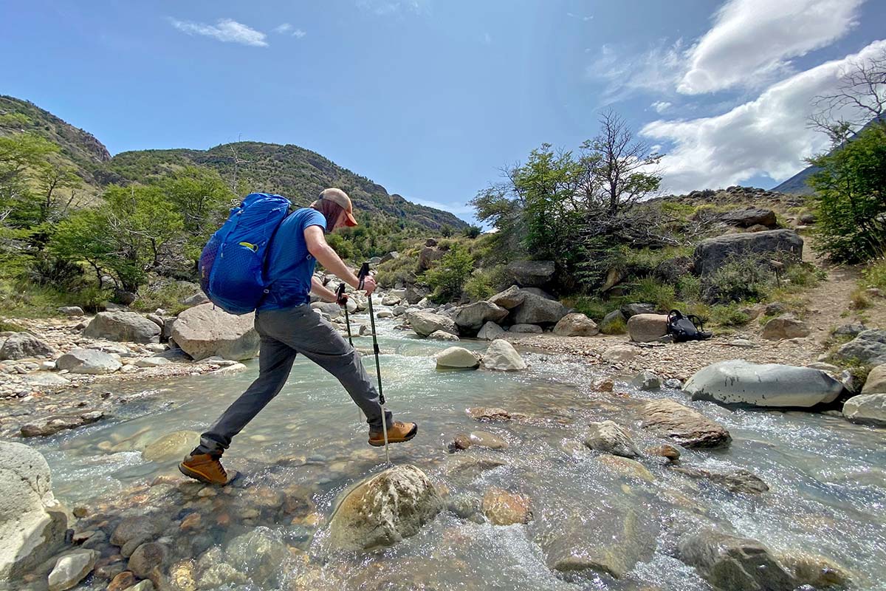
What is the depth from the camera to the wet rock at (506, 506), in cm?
273.4
